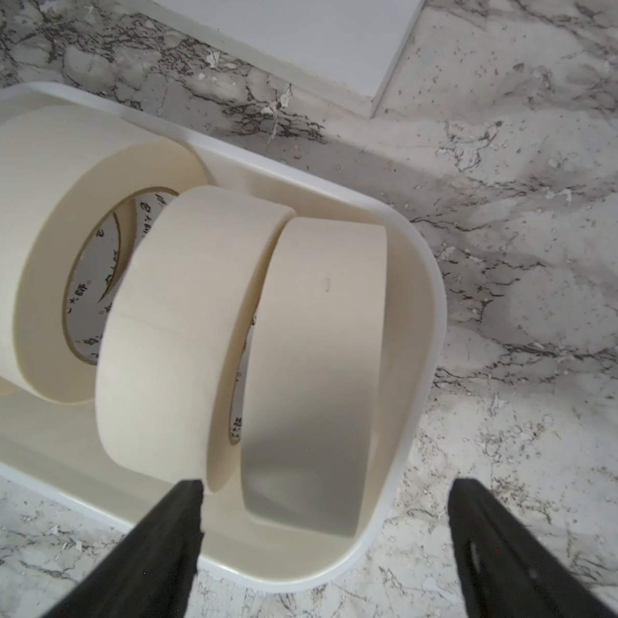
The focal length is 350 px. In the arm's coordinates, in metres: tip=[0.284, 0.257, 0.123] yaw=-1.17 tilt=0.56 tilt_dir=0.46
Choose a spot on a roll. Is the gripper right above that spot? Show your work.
Roll: pixel (310, 391)
Spot straight below the gripper: (334, 492)
Offset right in the picture ≈ -0.008 m
Offset up in the picture ≈ 0.028 m
Picture right, in the arm's axes = (cos(yaw), sin(yaw)) = (cos(-1.17), sin(-1.17)) = (0.390, -0.921)
Picture up, in the arm's axes = (-sin(yaw), cos(yaw)) = (0.921, 0.390)
Move = offset right × picture right + offset up × picture up = -0.008 × (0.390, -0.921) + 0.028 × (0.921, 0.390) = (0.023, 0.018) m
Goal = tip + move = (0.284, 0.257) + (0.023, 0.018) = (0.307, 0.275) m
Length of the move = √(0.023² + 0.018²) = 0.029 m
Lined up (within 0.02 m)? 0.029 ≥ 0.02, so no
